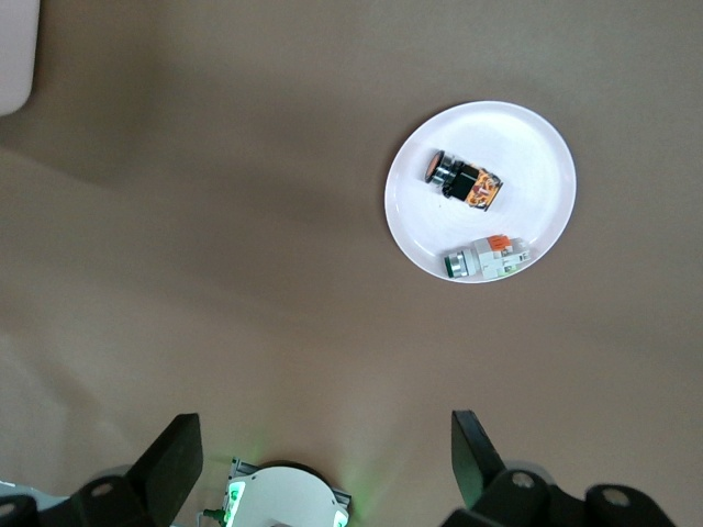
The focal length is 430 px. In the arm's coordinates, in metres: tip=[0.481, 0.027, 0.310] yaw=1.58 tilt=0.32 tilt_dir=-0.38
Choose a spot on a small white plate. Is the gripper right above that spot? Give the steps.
Small white plate: at (503, 137)
Going straight down, the gripper lands at: (376, 204)
Gap right in the picture ~ 0.121 m
Gap up in the picture ~ 0.070 m
Picture right, in the arm's axes = (cos(yaw), sin(yaw)) = (cos(1.58), sin(1.58)) = (-0.009, 1.000)
Picture up, in the arm's axes = (-sin(yaw), cos(yaw)) = (-1.000, -0.009)
Move = gap right * picture right + gap up * picture up = 0.121 * (-0.009, 1.000) + 0.070 * (-1.000, -0.009) = (-0.071, 0.120) m
New position = tip + move = (0.481, 0.027) + (-0.071, 0.120) = (0.410, 0.147) m
Length of the move = sqrt((-0.071)**2 + 0.120**2) = 0.139 m
Lined up (within 0.02 m)? 0.139 >= 0.02, so no
